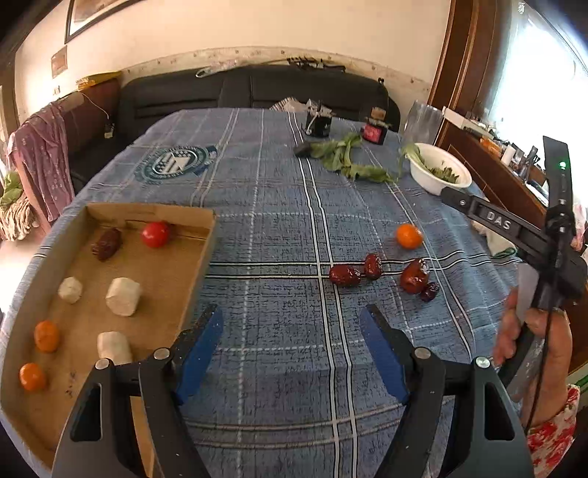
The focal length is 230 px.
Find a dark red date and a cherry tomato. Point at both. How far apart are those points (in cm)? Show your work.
Dark red date: pixel (372, 266), depth ≈ 22.2 cm
Cherry tomato: pixel (156, 233), depth ≈ 20.5 cm
Difference in the image plane ≈ 22.6 cm
Depth difference = 22.2 − 20.5 = 1.7 cm
Total distance = √(difference in the image plane² + depth difference²) = √(22.6² + 1.7²) = 22.7 cm
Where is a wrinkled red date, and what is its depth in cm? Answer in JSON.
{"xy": [415, 276], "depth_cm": 21.0}
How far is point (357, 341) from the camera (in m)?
0.18
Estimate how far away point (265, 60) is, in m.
1.05
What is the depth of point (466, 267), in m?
0.25
